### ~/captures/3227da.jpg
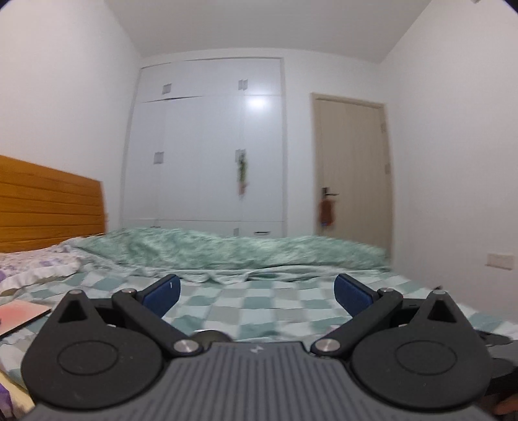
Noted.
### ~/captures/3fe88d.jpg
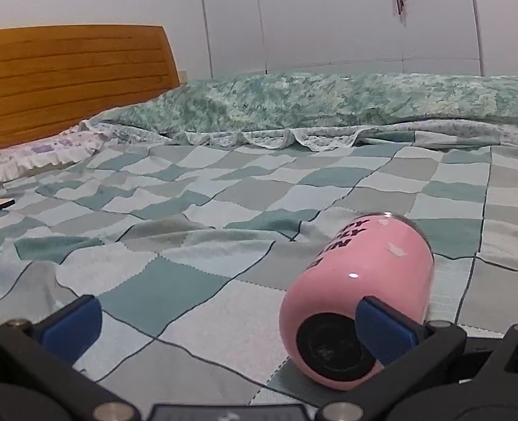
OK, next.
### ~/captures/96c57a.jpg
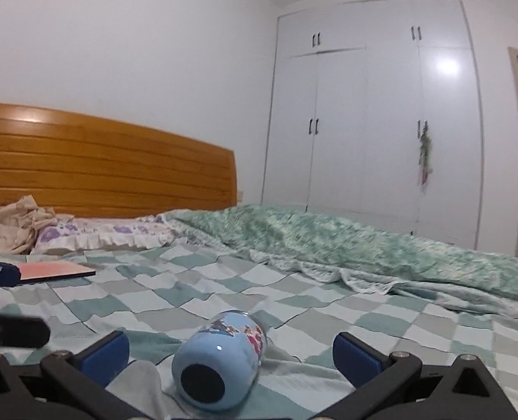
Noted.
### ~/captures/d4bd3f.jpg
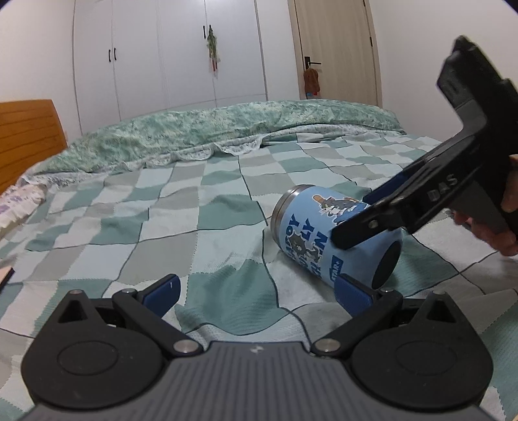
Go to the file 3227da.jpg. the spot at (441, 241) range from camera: 5.5 ft.
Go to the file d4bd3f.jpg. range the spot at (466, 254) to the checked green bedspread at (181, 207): 1.5 ft.
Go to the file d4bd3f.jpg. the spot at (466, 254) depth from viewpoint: 0.7 ft.
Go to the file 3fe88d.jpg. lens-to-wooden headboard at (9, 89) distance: 4.4 ft.
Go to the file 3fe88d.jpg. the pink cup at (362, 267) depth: 0.7 ft.
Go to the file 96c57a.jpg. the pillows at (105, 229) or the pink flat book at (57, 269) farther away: The pillows.
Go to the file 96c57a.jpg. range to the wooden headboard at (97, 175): 4.6 ft.
